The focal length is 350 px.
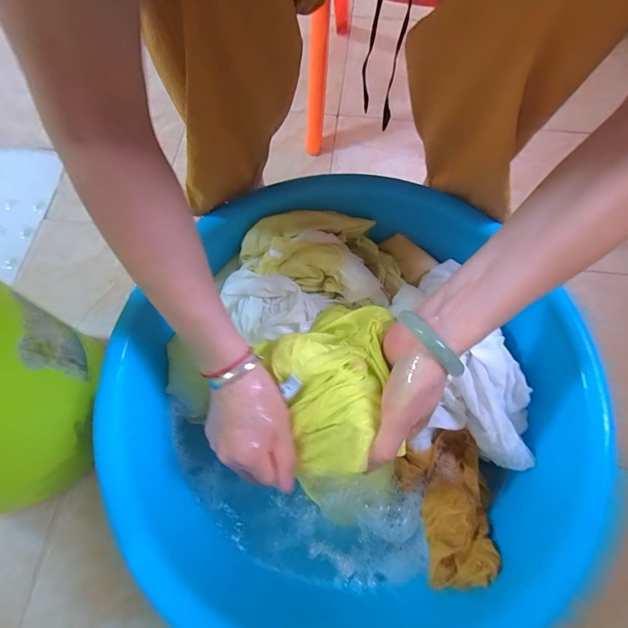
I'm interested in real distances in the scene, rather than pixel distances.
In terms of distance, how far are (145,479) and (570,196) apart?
447 millimetres

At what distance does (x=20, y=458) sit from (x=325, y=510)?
31.4 centimetres

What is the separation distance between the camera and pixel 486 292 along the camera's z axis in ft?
0.866

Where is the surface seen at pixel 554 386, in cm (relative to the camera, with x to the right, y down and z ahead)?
(25.8, 7.8, 37.8)

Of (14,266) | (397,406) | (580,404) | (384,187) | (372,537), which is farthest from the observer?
(14,266)

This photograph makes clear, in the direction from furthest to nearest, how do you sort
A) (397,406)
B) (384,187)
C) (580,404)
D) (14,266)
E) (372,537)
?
(14,266), (384,187), (372,537), (580,404), (397,406)

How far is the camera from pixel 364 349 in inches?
12.55

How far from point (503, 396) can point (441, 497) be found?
0.130 metres

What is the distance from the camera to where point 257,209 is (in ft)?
1.442

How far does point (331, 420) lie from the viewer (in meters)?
0.302

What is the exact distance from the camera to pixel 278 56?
268 millimetres

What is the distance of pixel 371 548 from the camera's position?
15.26 inches

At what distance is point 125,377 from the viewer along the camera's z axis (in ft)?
1.216

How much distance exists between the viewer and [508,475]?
15.51 inches

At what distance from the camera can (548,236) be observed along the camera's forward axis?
0.248m

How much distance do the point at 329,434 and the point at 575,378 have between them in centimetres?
26.7

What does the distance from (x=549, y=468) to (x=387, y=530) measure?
0.181 meters

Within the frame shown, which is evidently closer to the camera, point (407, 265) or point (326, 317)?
point (326, 317)

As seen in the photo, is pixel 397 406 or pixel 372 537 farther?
pixel 372 537

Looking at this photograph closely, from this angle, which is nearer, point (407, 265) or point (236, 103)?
point (236, 103)

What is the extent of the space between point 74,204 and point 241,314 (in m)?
0.418

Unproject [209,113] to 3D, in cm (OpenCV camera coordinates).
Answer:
(-8.7, -16.7, 29.3)

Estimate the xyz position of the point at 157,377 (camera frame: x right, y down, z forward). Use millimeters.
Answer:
(-182, 73, 410)
